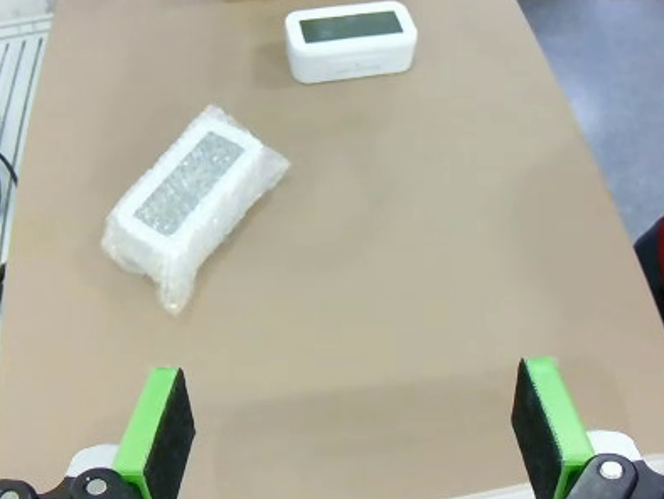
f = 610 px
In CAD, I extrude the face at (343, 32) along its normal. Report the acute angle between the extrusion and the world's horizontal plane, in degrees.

90°

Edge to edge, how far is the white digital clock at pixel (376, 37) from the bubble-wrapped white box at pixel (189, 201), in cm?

11 cm

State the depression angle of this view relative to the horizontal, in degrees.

61°

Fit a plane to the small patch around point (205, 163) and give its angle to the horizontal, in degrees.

2°

